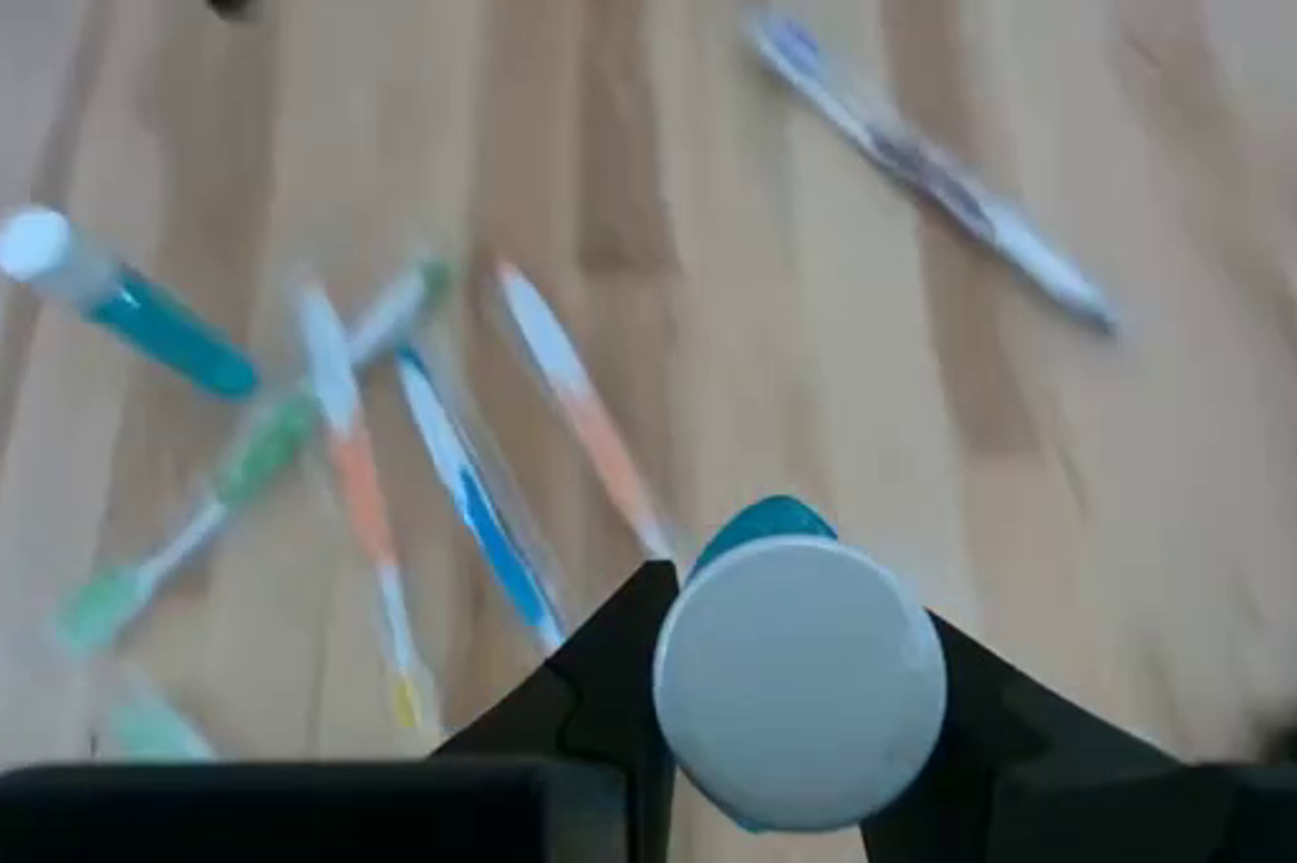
Question: Planning a pinch grasp on the white cap at pixel (796, 657): how wide is it?
Answer: Approx. 2.3 cm.

Question: Compute the depth of the white-capped blue bottle in camera coordinates.
Answer: Approx. 23.0 cm.

